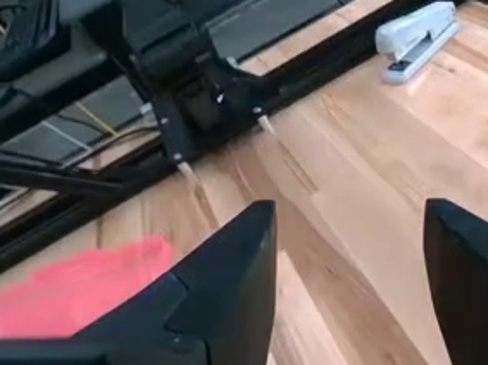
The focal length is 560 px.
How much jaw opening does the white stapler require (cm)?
5.5
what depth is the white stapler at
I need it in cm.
64.1
